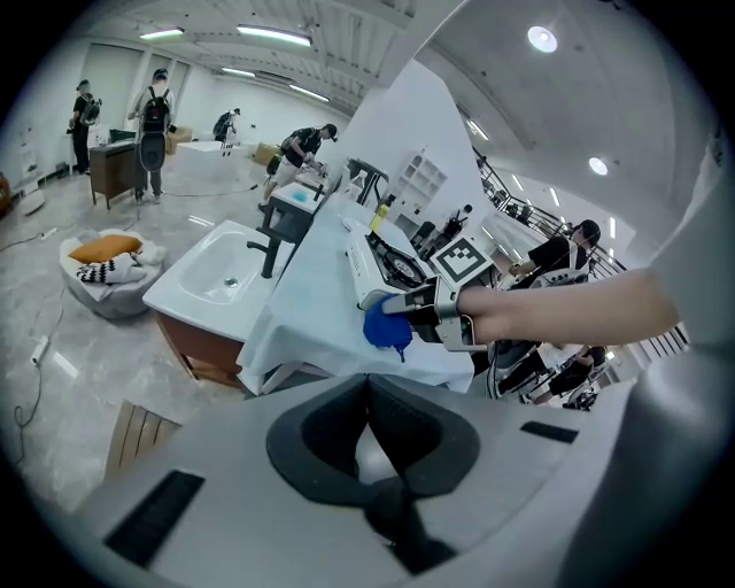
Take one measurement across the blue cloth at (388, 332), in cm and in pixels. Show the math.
Real size ≈ 8.0 cm
Edge pixels: (371, 342), (408, 321)
Size in the image = sqrt((408 - 371)^2 + (342 - 321)^2) = 43 px
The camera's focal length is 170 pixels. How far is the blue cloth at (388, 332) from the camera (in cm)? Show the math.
Depth = focal length * real size / size in the image = 170 * 8.0 / 43 = 31.6 cm
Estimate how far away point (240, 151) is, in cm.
282.3
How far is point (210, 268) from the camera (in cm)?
58.7
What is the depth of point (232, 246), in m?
0.714
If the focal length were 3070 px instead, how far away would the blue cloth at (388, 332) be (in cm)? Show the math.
Depth = focal length * real size / size in the image = 3070 * 8.0 / 43 = 571.2 cm
